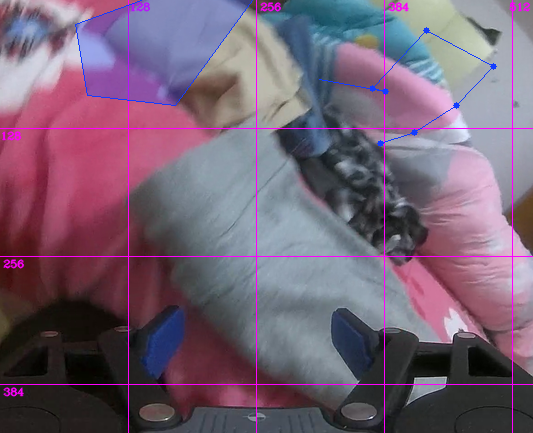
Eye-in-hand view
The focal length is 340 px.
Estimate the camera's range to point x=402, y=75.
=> 26.2 inches
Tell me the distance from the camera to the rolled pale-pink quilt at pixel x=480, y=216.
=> 27.9 inches
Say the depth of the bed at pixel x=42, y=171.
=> 6.9 inches
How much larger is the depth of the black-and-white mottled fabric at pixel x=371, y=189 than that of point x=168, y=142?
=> 10.7 inches
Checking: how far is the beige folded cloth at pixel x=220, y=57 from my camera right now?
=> 14.7 inches
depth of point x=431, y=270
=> 30.7 inches
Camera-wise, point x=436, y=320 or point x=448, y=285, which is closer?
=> point x=436, y=320
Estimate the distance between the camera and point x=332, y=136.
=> 22.5 inches
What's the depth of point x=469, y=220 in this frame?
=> 27.4 inches
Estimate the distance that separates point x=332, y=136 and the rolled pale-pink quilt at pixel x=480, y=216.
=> 17.5 inches
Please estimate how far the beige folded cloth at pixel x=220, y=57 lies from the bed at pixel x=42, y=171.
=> 10.6 inches
